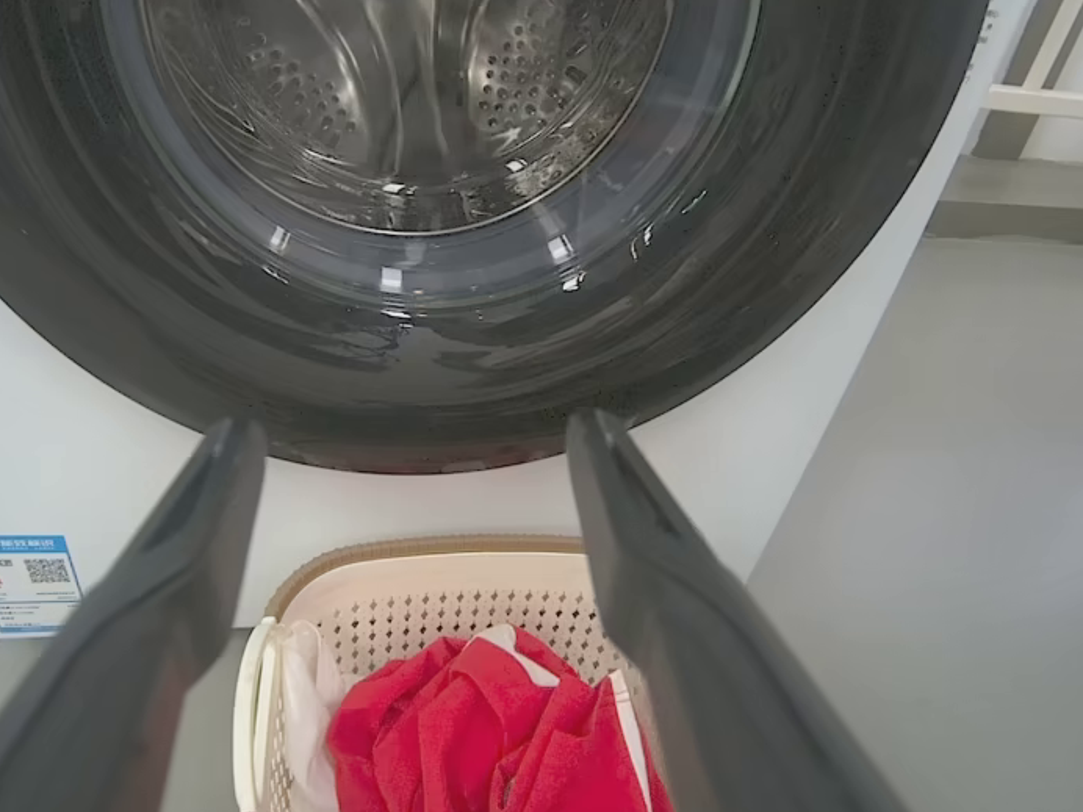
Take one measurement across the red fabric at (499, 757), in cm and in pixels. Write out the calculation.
True size: about 19.1 cm
Edges: (332, 757), (628, 757)
Apparent size = 628 - 332 = 296 px
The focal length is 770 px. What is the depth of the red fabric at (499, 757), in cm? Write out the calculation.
Depth = focal length * true size / apparent size = 770 * 19.1 / 296 = 49.7 cm
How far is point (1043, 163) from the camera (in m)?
1.427
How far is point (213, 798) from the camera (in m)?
0.523
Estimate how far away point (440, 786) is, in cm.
45.8
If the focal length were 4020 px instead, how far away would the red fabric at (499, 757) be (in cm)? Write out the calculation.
Depth = focal length * true size / apparent size = 4020 * 19.1 / 296 = 259.4 cm
